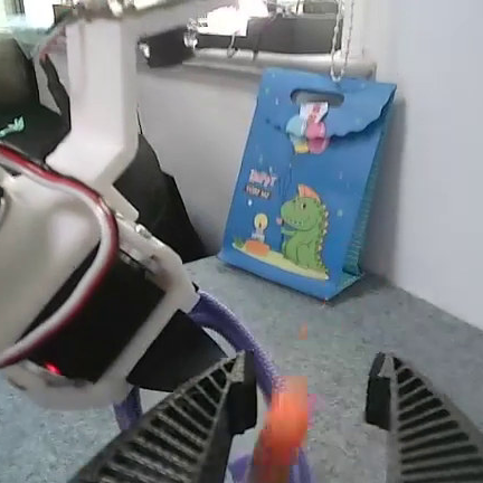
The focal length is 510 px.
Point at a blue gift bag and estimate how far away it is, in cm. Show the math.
Pixel: (306, 185)
Opposite edges: (284, 285), (332, 79)
Apparent size = sqrt((332 - 284)**2 + (285 - 79)**2) = 212 px
Real size ~ 24.1 cm
Depth = focal length * real size / apparent size = 510 * 24.1 / 212 = 58.0 cm
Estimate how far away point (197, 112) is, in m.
0.831
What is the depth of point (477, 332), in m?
0.520
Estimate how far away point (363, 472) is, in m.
0.373
